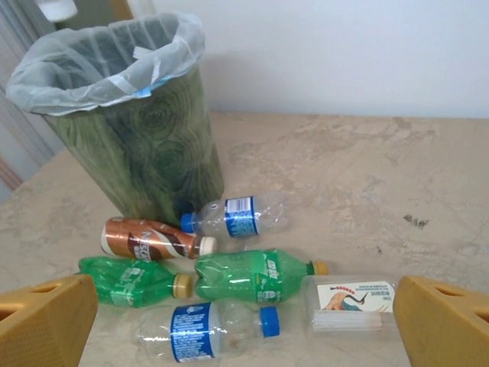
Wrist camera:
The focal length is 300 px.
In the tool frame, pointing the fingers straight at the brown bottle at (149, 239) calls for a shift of 13.4cm left and 18.8cm down.
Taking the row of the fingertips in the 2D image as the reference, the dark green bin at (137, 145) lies above it.
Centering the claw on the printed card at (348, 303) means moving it 10.2cm right and 16.7cm down.
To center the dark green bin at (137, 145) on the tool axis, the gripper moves 13.1cm left and 5.1cm down.
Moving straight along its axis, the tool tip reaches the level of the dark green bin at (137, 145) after 27.2cm.
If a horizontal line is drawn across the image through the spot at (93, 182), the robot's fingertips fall below it.
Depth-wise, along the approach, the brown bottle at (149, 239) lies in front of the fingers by 26.7cm.
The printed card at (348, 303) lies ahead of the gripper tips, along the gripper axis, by 14.2cm.
